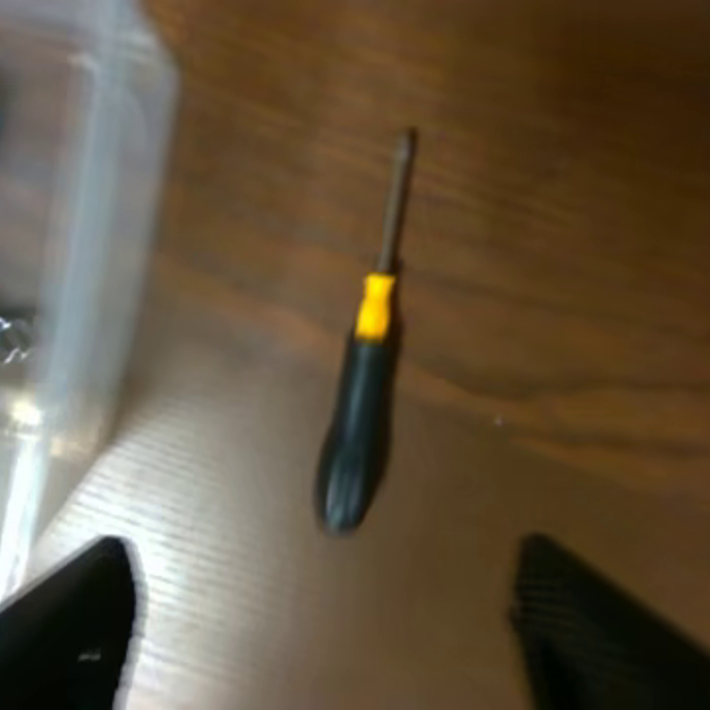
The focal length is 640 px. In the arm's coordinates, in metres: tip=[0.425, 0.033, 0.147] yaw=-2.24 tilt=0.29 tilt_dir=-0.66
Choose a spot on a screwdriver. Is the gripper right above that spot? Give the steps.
Screwdriver: pixel (355, 442)
Spot straight below the gripper: (316, 383)
Gap right in the image: about 0.015 m
Gap up in the image: about -0.019 m
Image right, in the arm's axes = (cos(yaw), sin(yaw)) = (cos(-2.24), sin(-2.24)) = (-0.620, -0.784)
Image up, in the arm's axes = (-sin(yaw), cos(yaw)) = (0.784, -0.620)
Move = gap right * image right + gap up * image up = 0.015 * (-0.620, -0.784) + (-0.019) * (0.784, -0.620) = (-0.024, 0.000) m
Goal = tip + move = (0.425, 0.033) + (-0.024, 0.000) = (0.401, 0.033) m
Length of the move = sqrt((-0.024)^2 + 0.000^2) = 0.024 m
Lined up (within 0.02 m)? 0.024 >= 0.02, so no
